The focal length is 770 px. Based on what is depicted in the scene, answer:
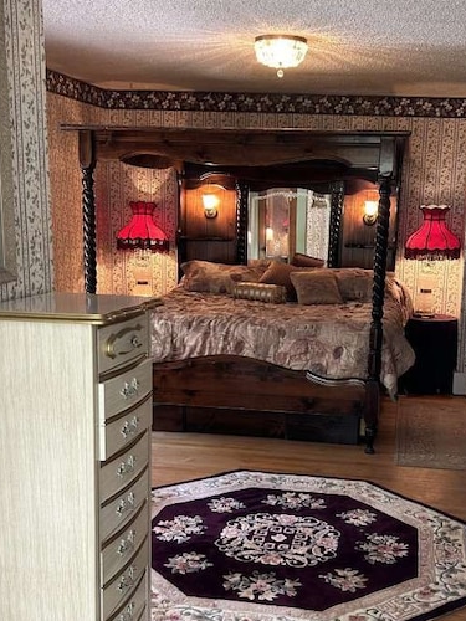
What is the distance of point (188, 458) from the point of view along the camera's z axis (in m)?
4.71

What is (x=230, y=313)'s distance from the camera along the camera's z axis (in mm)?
5305

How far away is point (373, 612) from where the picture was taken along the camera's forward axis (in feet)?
9.48

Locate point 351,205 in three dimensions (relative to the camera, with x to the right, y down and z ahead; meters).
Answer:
(1.04, -0.91, 6.76)

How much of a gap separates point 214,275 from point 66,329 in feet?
15.3

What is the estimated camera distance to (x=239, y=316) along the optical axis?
5.24m

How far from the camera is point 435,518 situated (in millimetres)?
3791

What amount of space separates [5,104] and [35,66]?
25 centimetres

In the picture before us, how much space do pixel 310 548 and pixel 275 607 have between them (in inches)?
22.2

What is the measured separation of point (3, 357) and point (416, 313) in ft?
17.4

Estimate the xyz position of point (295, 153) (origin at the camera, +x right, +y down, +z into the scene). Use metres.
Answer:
(0.41, -1.02, 5.09)

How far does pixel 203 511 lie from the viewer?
152 inches

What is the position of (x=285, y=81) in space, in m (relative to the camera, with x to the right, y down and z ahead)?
(0.41, -1.78, 6.13)

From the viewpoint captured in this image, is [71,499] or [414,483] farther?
[414,483]

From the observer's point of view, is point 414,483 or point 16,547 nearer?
point 16,547

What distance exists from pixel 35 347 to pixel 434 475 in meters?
3.17

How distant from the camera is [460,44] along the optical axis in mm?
4532

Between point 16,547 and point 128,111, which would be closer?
point 16,547

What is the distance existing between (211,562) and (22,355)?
69.2 inches

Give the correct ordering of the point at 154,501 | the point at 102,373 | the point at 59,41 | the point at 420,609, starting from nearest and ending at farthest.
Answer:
the point at 102,373
the point at 420,609
the point at 154,501
the point at 59,41

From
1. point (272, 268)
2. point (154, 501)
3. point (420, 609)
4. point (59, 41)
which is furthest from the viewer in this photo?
point (272, 268)

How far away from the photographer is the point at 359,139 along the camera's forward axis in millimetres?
4920

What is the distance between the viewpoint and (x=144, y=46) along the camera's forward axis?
495 cm
